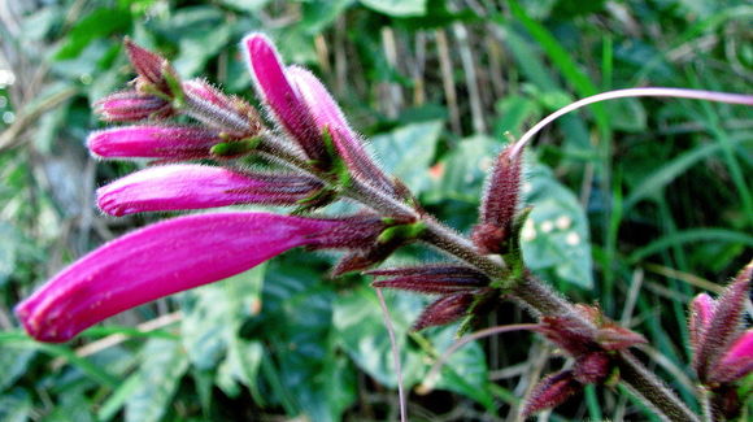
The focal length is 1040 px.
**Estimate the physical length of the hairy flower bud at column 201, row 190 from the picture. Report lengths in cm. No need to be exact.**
2 cm

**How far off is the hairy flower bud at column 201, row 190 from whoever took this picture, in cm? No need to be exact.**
10 cm

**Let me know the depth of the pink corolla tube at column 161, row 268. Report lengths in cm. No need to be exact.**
10 cm

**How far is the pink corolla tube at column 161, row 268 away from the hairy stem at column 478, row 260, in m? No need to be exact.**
0.03 m

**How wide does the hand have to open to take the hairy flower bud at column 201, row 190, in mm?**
4 mm

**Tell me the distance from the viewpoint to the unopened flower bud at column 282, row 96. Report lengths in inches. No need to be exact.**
4 in

